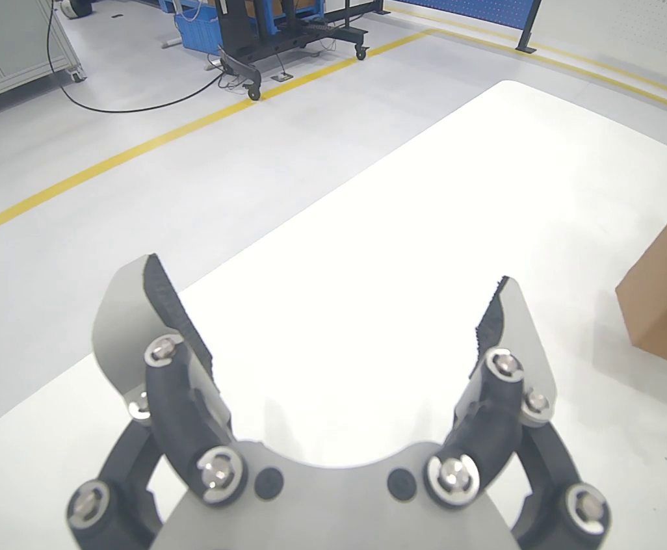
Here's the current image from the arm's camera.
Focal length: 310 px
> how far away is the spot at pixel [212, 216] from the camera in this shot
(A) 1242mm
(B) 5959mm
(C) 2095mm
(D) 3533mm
A
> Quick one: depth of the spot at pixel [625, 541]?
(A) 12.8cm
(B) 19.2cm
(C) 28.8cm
B
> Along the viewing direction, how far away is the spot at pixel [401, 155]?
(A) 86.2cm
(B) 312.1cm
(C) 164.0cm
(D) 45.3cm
D
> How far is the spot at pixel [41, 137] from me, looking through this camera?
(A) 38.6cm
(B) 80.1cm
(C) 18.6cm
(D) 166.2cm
D
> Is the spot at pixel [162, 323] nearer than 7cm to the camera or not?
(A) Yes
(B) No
B
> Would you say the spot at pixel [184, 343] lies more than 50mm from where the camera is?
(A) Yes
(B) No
A
